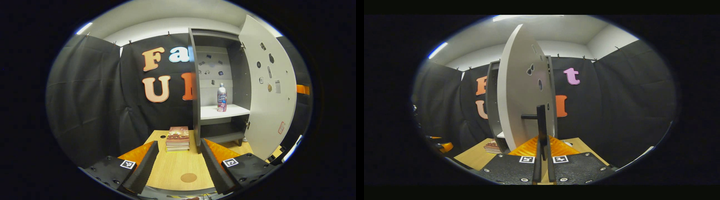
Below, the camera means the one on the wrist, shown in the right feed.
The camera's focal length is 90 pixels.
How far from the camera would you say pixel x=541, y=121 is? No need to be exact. approximately 11 centimetres
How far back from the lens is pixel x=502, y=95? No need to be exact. approximately 9 centimetres
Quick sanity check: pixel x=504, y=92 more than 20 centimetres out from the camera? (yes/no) no
